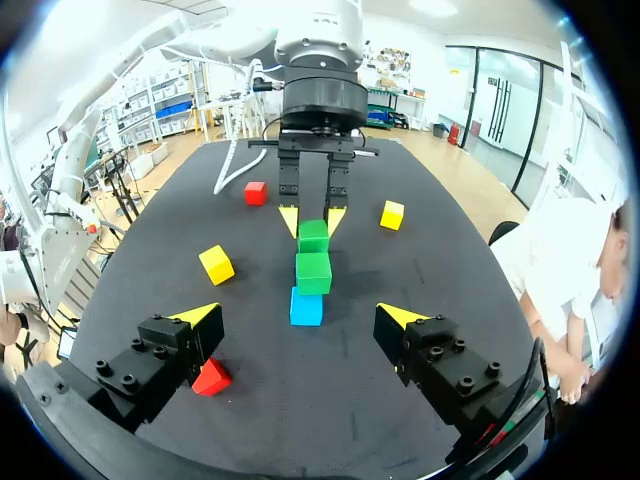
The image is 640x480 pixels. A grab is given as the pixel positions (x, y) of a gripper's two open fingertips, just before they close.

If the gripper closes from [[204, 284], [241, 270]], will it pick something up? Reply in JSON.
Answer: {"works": true}

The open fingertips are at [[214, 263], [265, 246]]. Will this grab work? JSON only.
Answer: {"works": false, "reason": "finger_hits_object"}

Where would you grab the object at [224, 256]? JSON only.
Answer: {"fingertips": [[201, 279], [235, 259]]}

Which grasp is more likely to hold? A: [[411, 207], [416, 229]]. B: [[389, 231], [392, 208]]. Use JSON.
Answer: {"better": "B", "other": "misses"}

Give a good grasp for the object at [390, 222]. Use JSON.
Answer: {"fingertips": [[375, 214], [405, 223]]}

